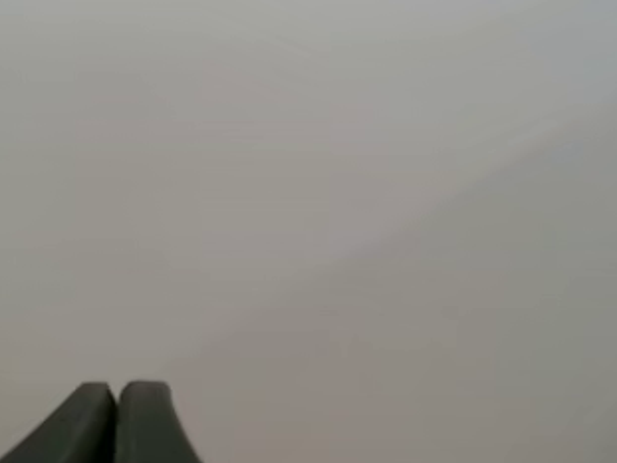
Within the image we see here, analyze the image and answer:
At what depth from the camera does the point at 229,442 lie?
0.59 metres

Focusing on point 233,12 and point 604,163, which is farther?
point 604,163

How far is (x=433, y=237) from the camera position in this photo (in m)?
0.51

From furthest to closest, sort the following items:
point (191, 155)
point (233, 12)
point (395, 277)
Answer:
point (395, 277) → point (191, 155) → point (233, 12)

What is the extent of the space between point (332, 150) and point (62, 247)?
0.633 ft

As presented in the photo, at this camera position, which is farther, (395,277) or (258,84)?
(395,277)

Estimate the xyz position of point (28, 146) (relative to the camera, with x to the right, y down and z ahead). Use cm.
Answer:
(-17.8, -5.4, 47.2)

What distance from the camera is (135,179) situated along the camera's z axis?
0.49 meters

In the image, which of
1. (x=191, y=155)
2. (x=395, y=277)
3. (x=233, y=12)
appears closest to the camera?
(x=233, y=12)

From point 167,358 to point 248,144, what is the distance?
6.99 inches

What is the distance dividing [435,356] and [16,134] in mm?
323

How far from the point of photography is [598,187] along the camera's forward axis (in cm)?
50.1

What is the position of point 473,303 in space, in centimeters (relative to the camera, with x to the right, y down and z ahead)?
(10.9, 4.8, 53.7)

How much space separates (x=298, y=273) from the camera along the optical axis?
52.2 cm

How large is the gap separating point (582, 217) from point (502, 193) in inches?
2.12

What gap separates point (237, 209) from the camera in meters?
0.50

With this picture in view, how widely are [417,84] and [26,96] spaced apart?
0.780 ft

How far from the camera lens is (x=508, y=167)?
0.49 metres

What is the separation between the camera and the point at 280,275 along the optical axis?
523 millimetres

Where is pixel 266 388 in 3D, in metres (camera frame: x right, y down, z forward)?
(-0.032, 0.115, 0.568)

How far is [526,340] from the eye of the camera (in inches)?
21.79

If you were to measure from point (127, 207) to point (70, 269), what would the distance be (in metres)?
0.07

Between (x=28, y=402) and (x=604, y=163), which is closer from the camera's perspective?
(x=604, y=163)
